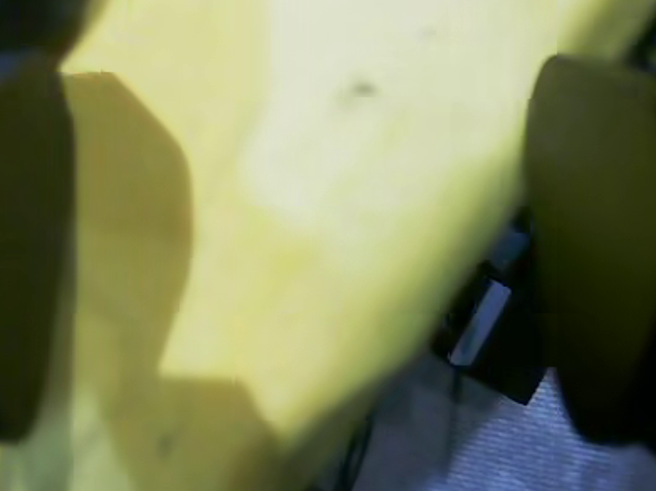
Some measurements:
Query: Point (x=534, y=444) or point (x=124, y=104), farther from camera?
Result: Point (x=534, y=444)
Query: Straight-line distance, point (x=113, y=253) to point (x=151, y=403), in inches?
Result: 0.8 in
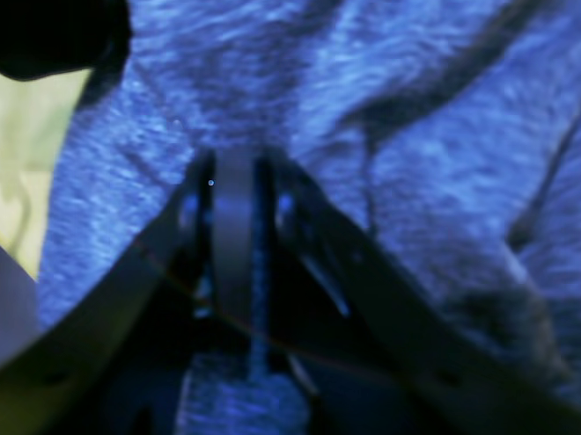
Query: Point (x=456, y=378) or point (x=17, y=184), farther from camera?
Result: Point (x=17, y=184)
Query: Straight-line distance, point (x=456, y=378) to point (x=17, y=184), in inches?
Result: 10.1 in
